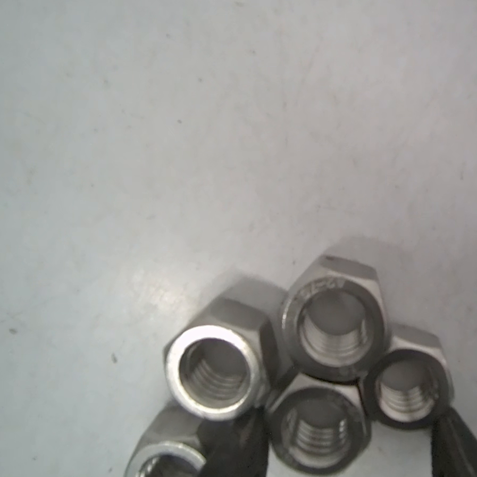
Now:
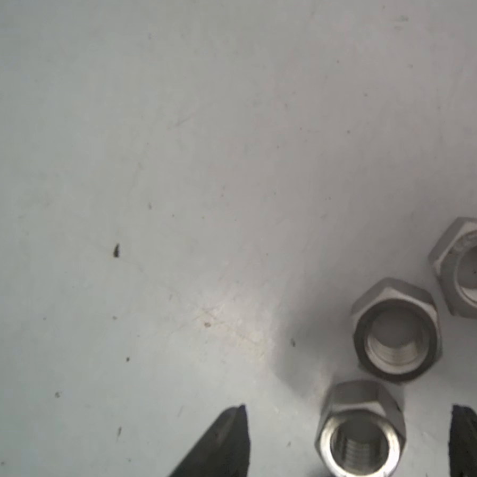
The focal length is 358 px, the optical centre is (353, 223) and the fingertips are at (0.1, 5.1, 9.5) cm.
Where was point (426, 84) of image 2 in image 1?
[270, 75]
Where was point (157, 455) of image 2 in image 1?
out of view
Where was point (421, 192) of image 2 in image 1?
[263, 204]
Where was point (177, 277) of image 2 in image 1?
out of view
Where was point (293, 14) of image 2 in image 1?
out of view
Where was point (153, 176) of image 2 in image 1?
out of view
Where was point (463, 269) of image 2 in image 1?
[312, 309]
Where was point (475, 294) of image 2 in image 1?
[321, 341]
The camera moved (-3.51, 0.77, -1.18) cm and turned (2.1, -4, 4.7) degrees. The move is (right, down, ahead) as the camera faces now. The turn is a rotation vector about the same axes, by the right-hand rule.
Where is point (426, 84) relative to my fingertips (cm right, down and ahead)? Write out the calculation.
Same point in image 1: (270, 75)
Lens distortion: small
With the camera's turn undone = (270, 75) rotated by (-2.1, 4, -4.7) degrees = (286, 98)
Parallax in x = 286 − 426 = -140 px
Pixels from centre = 286 − 353 = -67 px
Depth = (focal length × move right − pixels from centre × move ahead) / parallax = (358 × (-3.51) − (-67) × (-1.18)) / (-140) = (-1256.58 − 79.06) / (-140) = -1335.64 / (-140) = 9.5 cm
Right of the camera ≈ 2.0 cm
Down from the camera ≈ -3.5 cm
Offset = (right, down, depth) − fingertips = (2.0, -3.5, 9.5) − (0.1, 5.1, 9.5) = (1.9, -8.6, 0.0) cm
Is that point where the fingertips would close? no
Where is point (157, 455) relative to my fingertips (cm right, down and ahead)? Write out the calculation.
Same point in image 1: out of view, so can't triangulate
Estimated depth ≈ 11.8 cm
Right of the camera ≈ -6.5 cm
Down from the camera ≈ 7.2 cm
Offset = (right, down, depth) − fingertips = (-6.5, 7.2, 11.8) − (0.1, 5.1, 9.5) = (-6.6, 2.1, 2.3) cm
Is that point where the fingertips would close? no
